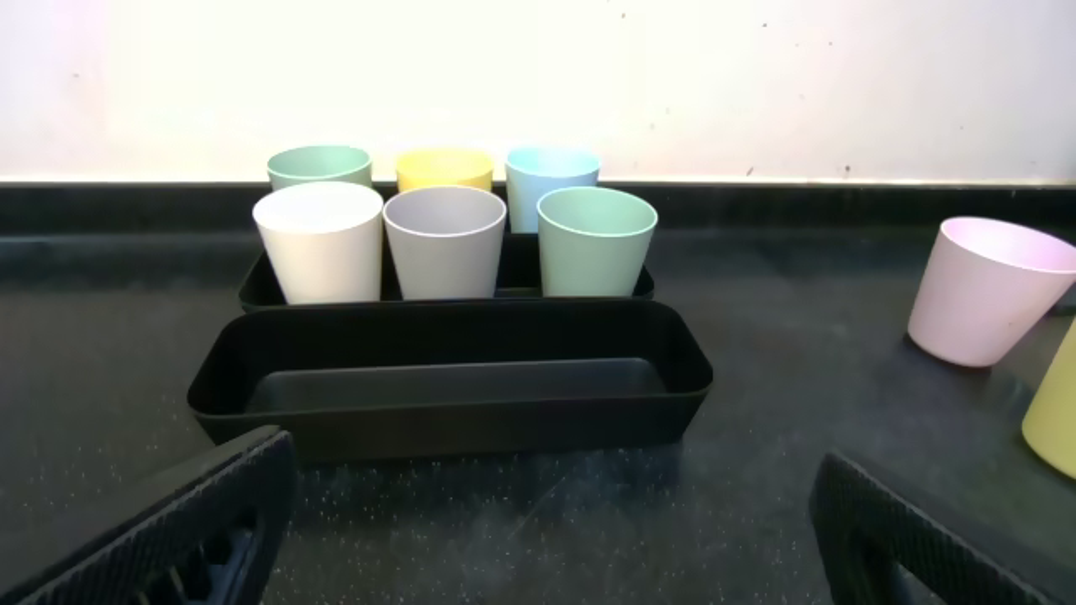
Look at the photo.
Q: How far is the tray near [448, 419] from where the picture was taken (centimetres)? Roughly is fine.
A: 26 cm
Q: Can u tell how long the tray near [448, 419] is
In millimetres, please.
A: 258 mm
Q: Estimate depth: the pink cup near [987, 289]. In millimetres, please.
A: 334 mm
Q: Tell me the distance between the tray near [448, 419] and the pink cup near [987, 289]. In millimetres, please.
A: 337 mm
